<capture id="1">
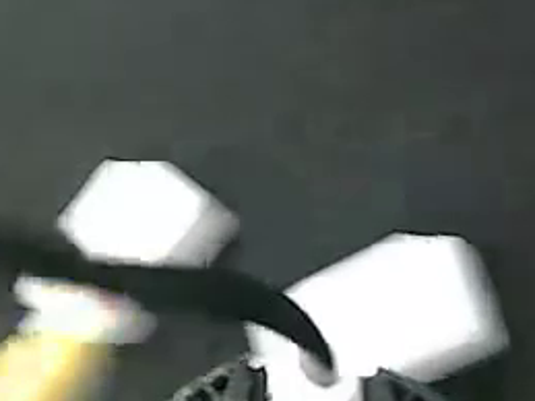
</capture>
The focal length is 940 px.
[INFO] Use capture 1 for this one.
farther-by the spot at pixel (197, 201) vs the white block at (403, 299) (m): 0.047
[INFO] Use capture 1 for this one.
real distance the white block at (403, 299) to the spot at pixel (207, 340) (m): 0.072
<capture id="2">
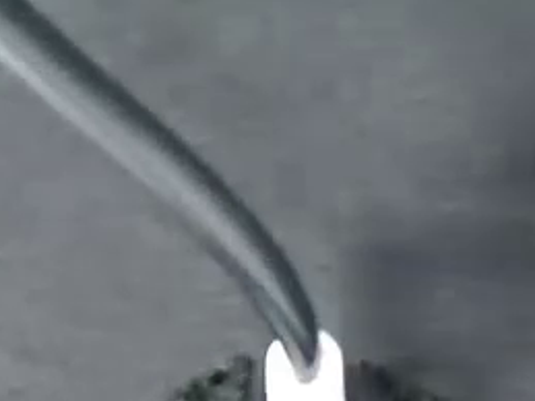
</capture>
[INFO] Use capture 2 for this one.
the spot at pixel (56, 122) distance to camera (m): 0.126
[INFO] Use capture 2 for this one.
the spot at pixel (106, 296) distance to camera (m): 0.142
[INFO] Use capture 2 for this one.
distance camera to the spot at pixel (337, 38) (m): 0.114
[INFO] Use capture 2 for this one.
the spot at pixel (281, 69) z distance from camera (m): 0.117
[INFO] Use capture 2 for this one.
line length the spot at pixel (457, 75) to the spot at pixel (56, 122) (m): 0.052
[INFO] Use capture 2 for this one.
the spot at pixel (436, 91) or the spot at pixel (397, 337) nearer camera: spot at pixel (436, 91)
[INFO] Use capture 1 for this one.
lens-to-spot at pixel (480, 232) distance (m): 0.241
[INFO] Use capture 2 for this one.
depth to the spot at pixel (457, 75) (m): 0.114
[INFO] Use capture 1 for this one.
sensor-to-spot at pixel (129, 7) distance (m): 0.336
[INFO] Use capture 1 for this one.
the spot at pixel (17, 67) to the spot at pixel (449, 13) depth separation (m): 0.086
